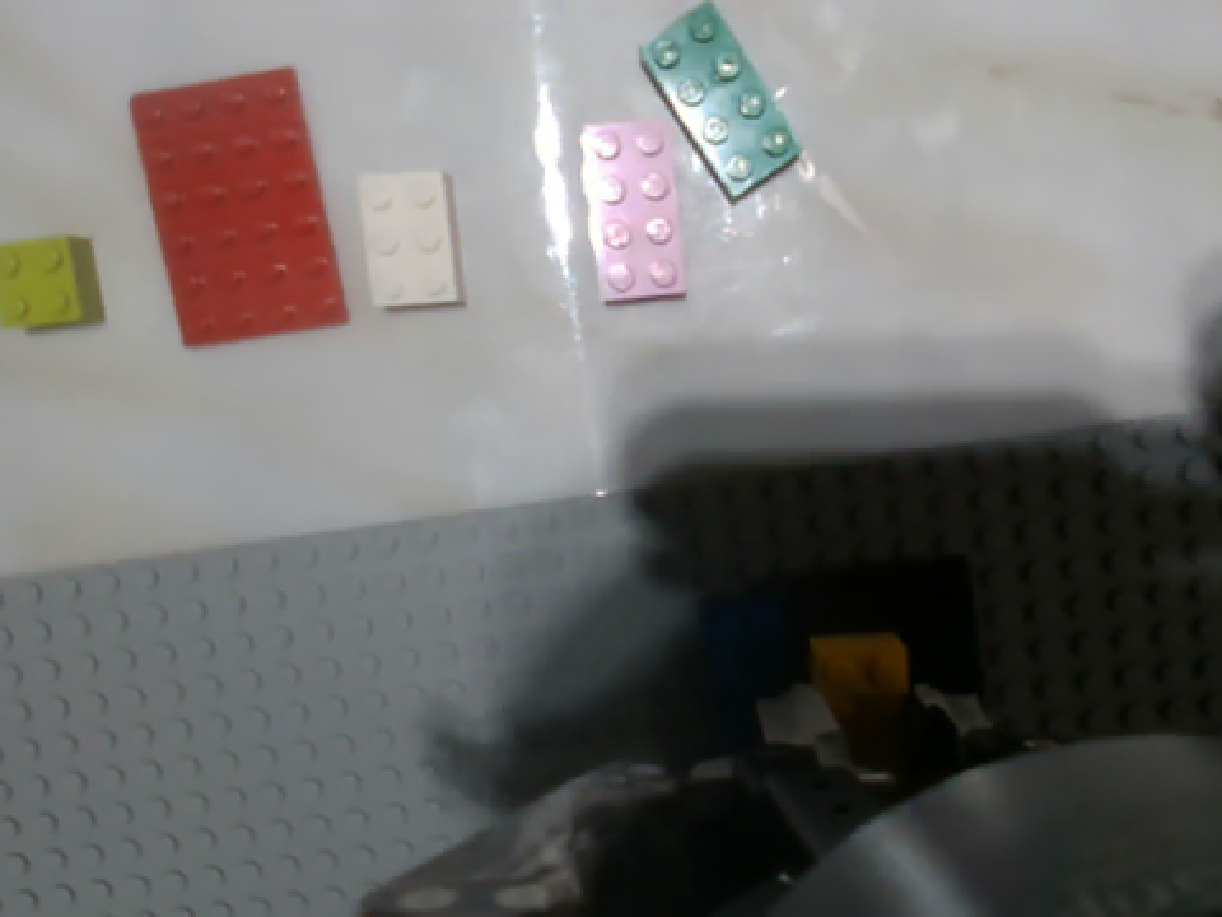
Looking from the grey baseplate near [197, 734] in the image, is the pink brick near [632, 199] up or down? Up
The pink brick near [632, 199] stays where it is. Does the grey baseplate need to be moved left or right to reach it? Right
Is the pink brick near [632, 199] too wide to be grasped by fingers that can open only to 0.03 metres? No
